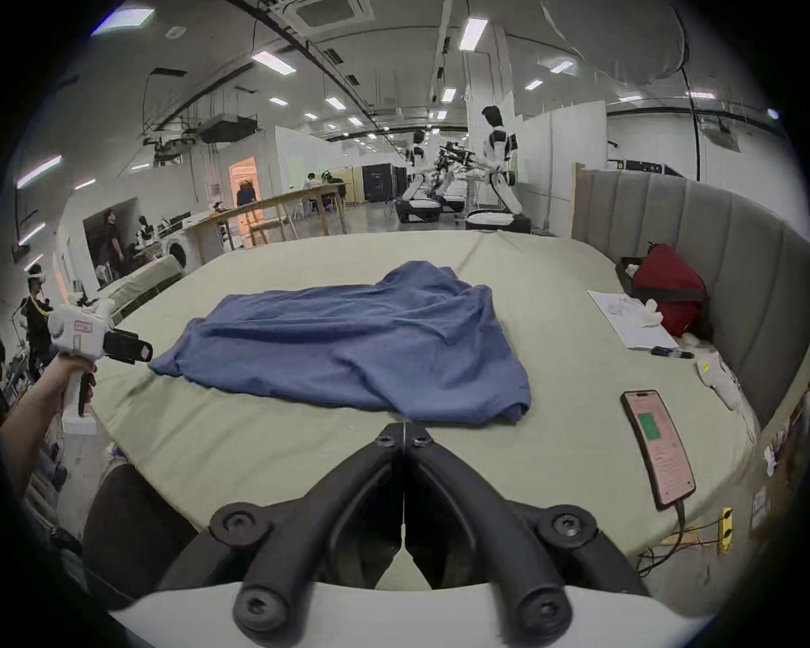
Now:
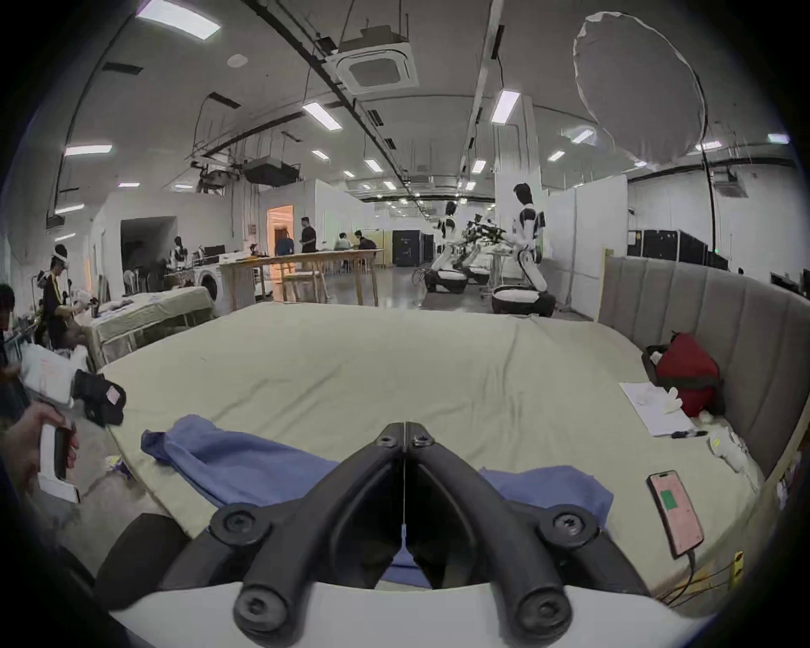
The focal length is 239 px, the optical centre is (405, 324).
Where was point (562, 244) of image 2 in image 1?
[538, 169]
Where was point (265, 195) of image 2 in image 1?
[225, 152]
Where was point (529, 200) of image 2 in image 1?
[499, 122]
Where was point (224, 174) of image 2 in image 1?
[179, 141]
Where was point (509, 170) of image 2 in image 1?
[482, 97]
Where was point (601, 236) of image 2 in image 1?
[579, 160]
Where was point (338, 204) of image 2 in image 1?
[303, 148]
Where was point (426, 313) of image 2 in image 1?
[390, 235]
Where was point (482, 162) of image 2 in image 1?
[453, 90]
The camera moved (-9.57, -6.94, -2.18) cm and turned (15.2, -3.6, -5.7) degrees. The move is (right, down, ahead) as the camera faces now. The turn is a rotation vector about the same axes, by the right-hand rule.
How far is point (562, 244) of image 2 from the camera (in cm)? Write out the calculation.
Same point in image 1: (538, 169)
Lens distortion: too large to triangulate
Depth ≈ 294.6 cm
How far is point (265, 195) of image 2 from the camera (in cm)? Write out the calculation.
Same point in image 1: (225, 152)
Lens distortion: too large to triangulate
Depth ≈ 648.7 cm
